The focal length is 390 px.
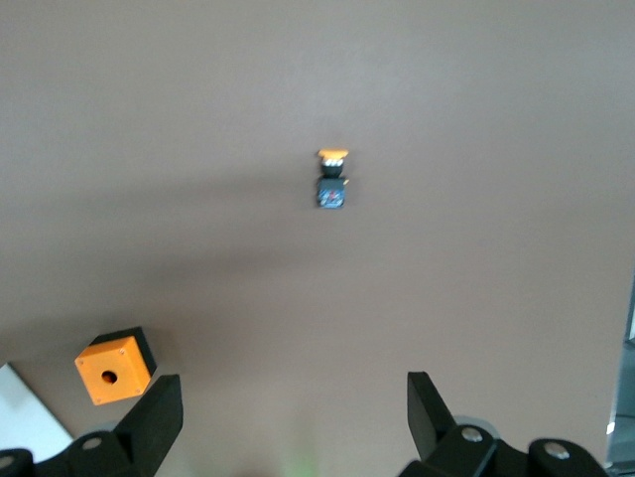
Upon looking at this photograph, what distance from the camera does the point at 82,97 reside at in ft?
1.61

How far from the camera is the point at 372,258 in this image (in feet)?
1.91

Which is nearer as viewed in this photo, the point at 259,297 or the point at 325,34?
the point at 325,34

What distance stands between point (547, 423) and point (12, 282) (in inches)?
36.01

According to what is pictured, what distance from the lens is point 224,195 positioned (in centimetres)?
53.9

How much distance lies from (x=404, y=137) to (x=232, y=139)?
23.6 centimetres

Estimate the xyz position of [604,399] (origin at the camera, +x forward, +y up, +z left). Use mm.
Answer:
(688, -289, -516)

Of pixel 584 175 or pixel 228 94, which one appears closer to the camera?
pixel 228 94

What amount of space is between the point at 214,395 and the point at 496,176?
0.56 meters

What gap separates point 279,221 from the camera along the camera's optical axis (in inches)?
21.83

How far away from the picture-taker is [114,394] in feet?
1.78

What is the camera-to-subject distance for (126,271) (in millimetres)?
559

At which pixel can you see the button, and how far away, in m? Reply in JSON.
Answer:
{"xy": [109, 377], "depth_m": 0.550}

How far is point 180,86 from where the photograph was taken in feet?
1.62

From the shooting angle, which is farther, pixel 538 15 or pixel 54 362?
pixel 54 362

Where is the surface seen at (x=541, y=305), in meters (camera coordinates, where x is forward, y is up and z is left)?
(0.625, -0.107, -0.363)

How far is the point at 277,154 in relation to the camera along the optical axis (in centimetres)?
52.8

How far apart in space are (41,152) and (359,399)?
1.978 feet
